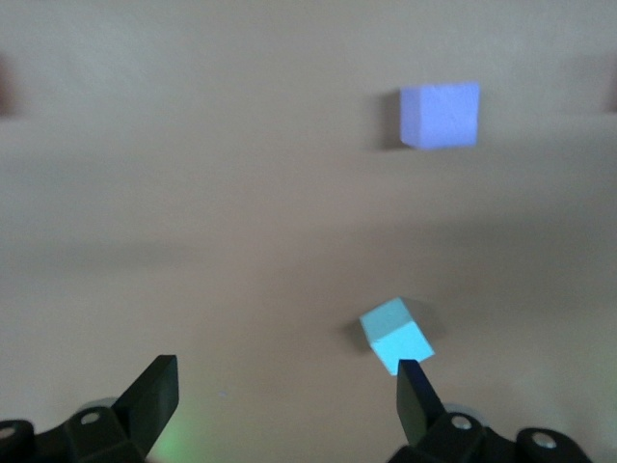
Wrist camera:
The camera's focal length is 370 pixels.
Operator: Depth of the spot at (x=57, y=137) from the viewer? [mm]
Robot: Approx. 395 mm
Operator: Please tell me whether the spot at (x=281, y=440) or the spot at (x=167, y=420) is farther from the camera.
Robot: The spot at (x=281, y=440)
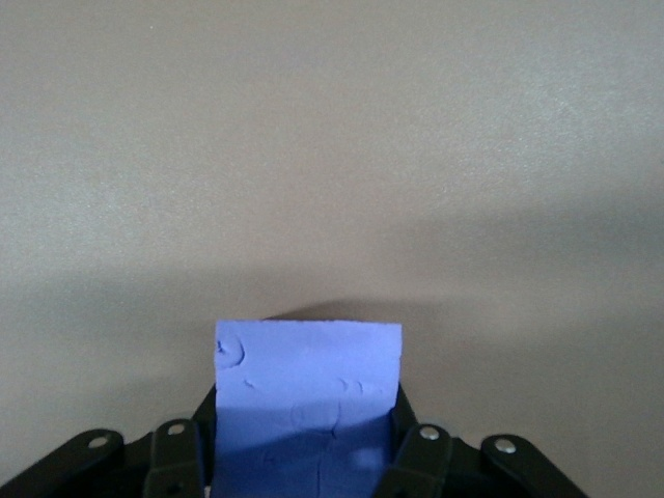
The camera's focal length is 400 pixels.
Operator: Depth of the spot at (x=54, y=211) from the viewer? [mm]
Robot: Approx. 179 mm
